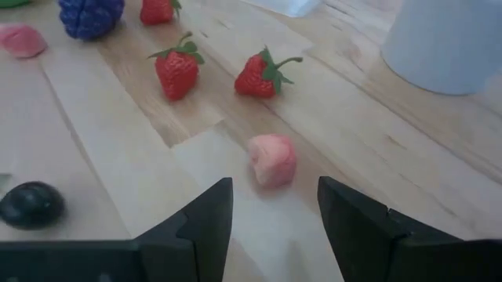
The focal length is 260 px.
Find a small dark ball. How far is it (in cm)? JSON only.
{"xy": [32, 204], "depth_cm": 12.3}
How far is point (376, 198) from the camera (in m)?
0.157
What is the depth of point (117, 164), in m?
0.161
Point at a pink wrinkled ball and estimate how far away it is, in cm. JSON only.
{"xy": [271, 150], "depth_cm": 14.6}
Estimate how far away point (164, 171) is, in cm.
16.0
